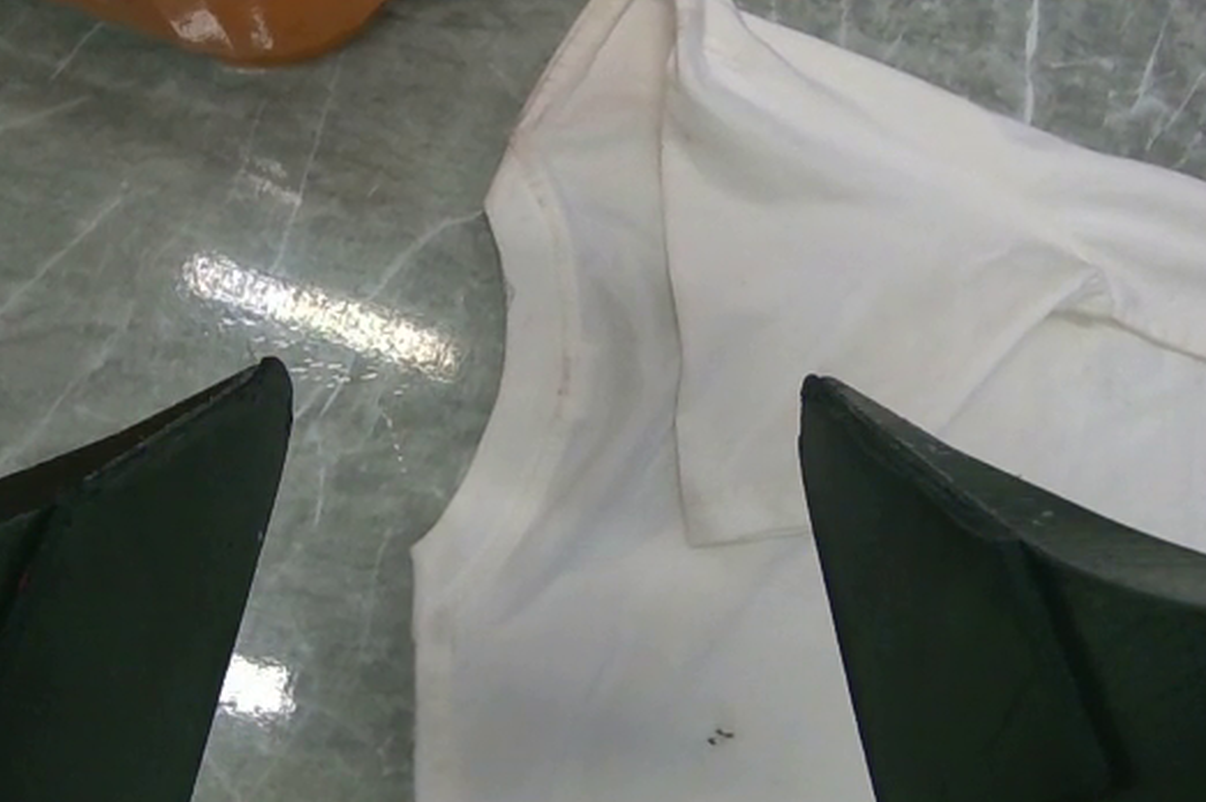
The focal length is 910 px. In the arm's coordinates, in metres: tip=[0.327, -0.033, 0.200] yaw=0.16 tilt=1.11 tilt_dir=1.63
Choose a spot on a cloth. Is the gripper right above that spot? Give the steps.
Cloth: pixel (736, 210)
Going straight down, the gripper lands at: (455, 442)
Offset right in the image: about 0.106 m
Offset up in the image: about 0.093 m
Image right, in the arm's axes = (cos(yaw), sin(yaw)) = (cos(0.16), sin(0.16)) = (0.987, 0.159)
Image up, in the arm's axes = (-sin(yaw), cos(yaw)) = (-0.159, 0.987)
Move = offset right * image right + offset up * image up = 0.106 * (0.987, 0.159) + 0.093 * (-0.159, 0.987) = (0.090, 0.109) m
Target = tip + move = (0.327, -0.033) + (0.090, 0.109) = (0.417, 0.076) m
Length of the move = sqrt(0.090^2 + 0.109^2) = 0.141 m
Lined up (within 0.02 m)? 0.141 >= 0.02, so no
